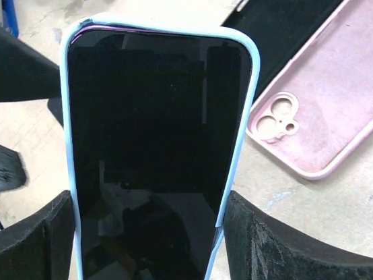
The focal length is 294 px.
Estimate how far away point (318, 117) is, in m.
0.21
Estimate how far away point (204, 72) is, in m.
0.11
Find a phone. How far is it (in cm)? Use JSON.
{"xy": [160, 155], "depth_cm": 12.5}
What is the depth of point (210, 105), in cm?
11.4
